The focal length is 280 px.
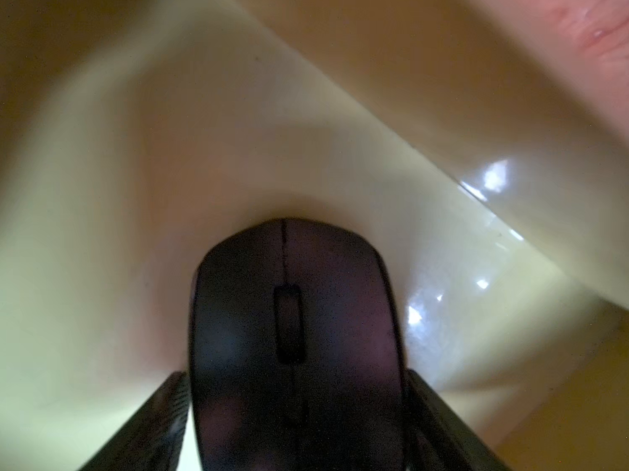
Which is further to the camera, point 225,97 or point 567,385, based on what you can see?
point 567,385

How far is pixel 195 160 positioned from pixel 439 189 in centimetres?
7.5

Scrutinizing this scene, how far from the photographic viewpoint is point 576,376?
10.5cm

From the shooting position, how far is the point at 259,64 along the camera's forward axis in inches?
3.10

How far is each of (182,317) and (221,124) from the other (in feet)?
0.204

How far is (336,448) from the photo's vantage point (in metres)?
0.078

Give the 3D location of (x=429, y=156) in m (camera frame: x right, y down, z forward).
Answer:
(0.034, -0.022, 0.086)

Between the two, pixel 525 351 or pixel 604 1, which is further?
pixel 525 351

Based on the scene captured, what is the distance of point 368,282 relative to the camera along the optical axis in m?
0.084

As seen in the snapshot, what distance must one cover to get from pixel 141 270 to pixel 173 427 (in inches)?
1.82

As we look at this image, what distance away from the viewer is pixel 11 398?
10.1cm

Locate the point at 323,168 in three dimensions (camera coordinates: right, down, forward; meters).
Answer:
(0.003, -0.019, 0.087)

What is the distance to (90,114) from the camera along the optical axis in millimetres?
80

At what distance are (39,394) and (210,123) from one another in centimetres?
11.5

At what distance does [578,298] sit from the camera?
0.099 metres

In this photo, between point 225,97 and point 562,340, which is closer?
point 225,97

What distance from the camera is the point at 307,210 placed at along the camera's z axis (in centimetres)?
8.9

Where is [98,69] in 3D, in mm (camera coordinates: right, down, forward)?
(-64, -46, 77)

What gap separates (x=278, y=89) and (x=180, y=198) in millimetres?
44

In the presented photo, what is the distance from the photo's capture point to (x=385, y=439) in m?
0.079

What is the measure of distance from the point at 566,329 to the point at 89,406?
0.564 ft
